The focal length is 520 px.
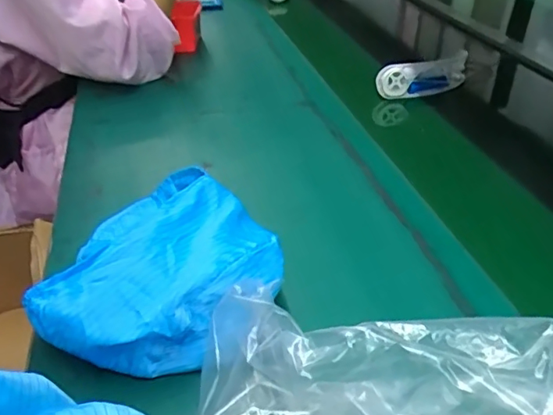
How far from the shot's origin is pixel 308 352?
0.291m

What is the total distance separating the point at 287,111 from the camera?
75.2cm

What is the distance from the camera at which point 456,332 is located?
28.3cm

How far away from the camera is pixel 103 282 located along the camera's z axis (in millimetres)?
383

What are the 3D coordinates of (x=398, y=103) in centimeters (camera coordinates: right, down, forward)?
(19.8, -16.9, 84.3)

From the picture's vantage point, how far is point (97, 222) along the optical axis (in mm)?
522

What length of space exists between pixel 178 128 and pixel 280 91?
15.9 cm

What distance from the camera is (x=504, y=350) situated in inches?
11.03

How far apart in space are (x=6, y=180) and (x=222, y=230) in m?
0.772

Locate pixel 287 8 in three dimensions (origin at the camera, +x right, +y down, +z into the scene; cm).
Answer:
(2.9, -54.3, 141.7)

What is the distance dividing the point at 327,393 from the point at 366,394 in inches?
1.78

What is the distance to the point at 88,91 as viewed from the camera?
87.2 cm

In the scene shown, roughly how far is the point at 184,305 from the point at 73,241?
7.84 inches

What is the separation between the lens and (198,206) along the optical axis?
1.501 feet

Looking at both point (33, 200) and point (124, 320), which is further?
point (33, 200)

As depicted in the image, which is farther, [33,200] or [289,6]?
[289,6]

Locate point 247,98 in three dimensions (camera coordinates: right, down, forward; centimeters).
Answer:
(-4.2, -15.7, 75.4)

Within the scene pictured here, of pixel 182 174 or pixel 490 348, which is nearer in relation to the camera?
pixel 490 348

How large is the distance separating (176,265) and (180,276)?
0.011 metres

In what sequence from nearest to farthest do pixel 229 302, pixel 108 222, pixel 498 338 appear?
pixel 498 338, pixel 229 302, pixel 108 222

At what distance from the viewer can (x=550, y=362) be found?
0.844ft

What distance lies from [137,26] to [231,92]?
18.6 cm

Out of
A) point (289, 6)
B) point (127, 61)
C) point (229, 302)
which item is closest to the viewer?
point (229, 302)
